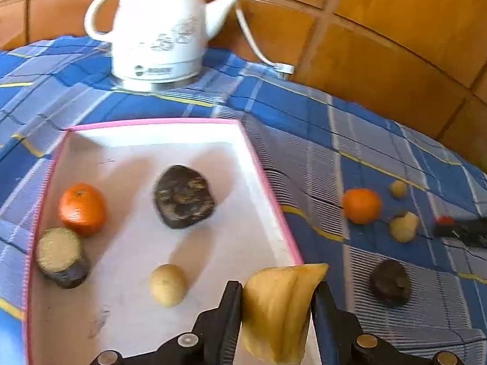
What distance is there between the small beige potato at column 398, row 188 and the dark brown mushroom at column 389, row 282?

17.0 centimetres

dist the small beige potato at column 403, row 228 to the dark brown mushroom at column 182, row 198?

22.7 centimetres

